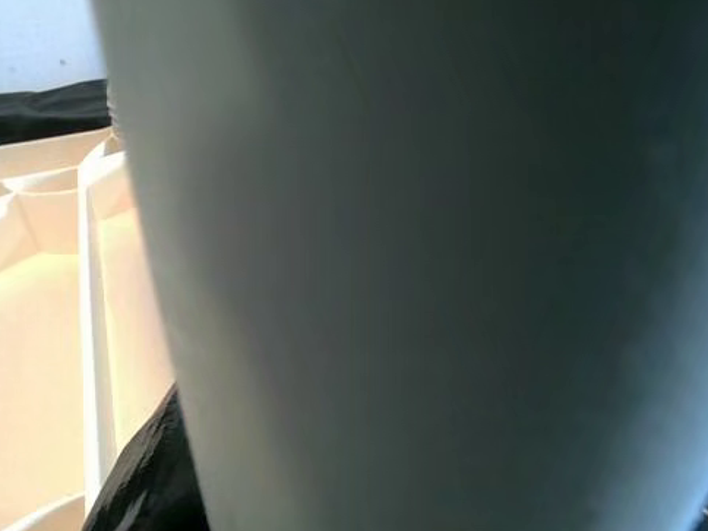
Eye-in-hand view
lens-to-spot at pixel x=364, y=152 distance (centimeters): 4.4
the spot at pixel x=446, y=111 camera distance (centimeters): 4.2
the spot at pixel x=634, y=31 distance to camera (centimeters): 4.1
